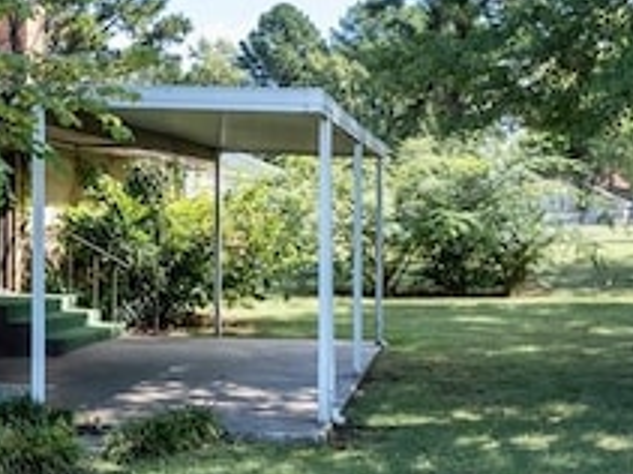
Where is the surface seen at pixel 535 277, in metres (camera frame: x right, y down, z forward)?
(4.36, 0.83, 24.46)

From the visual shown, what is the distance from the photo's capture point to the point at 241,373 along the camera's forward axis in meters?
12.2

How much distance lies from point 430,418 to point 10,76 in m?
4.60

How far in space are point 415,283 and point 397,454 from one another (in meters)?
15.3

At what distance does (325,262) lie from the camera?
9.21 meters

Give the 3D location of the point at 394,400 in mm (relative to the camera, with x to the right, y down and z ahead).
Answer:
(691, 1508, 10851)

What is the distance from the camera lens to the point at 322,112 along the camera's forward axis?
8803mm

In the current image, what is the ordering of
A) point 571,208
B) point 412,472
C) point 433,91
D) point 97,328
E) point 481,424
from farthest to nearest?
point 571,208, point 97,328, point 433,91, point 481,424, point 412,472

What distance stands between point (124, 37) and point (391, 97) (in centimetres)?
1986

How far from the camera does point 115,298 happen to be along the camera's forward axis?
16445 mm

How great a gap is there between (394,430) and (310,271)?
13835 millimetres

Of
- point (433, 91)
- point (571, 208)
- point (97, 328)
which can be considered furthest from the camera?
point (571, 208)

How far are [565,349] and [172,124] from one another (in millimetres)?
6103

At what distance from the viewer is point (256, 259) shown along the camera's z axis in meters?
17.7

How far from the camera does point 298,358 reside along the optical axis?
1360 centimetres

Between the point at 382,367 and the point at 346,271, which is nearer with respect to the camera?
the point at 382,367

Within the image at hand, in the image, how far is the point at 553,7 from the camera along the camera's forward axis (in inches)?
448

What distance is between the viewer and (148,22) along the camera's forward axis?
31745mm

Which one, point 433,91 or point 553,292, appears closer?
point 433,91

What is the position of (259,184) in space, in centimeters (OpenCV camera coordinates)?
(-89, -80, 1767)

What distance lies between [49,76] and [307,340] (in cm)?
836

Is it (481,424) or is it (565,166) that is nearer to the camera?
(481,424)

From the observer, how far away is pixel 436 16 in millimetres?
28558
